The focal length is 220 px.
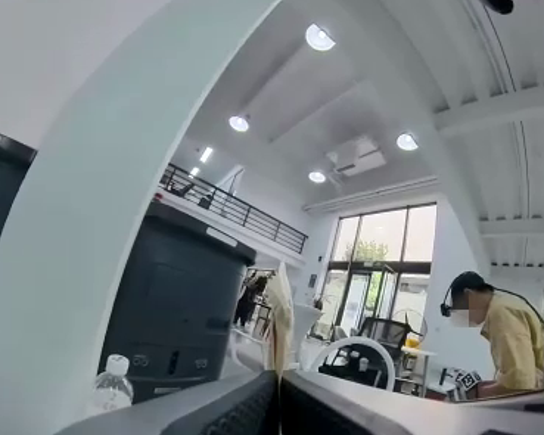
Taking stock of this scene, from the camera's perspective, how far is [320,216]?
762.2 centimetres

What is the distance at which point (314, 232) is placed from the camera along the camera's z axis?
7475 millimetres

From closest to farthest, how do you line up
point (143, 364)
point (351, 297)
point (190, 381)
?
point (143, 364) < point (190, 381) < point (351, 297)

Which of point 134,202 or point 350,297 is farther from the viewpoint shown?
point 350,297

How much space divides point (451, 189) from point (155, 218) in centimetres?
250.8

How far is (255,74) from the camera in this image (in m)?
4.659

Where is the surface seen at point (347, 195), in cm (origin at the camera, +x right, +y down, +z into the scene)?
(225.3, -71.2, 660.3)

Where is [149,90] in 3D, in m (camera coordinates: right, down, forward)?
(-0.224, -0.244, 0.375)

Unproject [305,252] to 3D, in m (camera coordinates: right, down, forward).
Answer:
(1.135, 1.168, 7.324)

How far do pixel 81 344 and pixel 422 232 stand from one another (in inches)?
250.88

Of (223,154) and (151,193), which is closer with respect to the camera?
(151,193)

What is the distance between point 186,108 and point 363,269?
6.312m

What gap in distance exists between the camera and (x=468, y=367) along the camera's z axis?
107.47 inches

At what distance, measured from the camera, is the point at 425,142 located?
5.226 ft

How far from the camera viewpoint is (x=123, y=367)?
0.219m

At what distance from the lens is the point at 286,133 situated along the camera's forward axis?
5.908 meters

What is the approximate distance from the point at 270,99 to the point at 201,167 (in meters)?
2.510

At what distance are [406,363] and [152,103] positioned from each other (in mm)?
5223

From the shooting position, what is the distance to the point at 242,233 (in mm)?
6290

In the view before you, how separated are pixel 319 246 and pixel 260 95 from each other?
4663 mm

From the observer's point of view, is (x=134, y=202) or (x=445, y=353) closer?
(x=134, y=202)

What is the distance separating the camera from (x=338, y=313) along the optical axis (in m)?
5.729

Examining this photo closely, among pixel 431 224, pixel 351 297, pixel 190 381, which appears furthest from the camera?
pixel 351 297
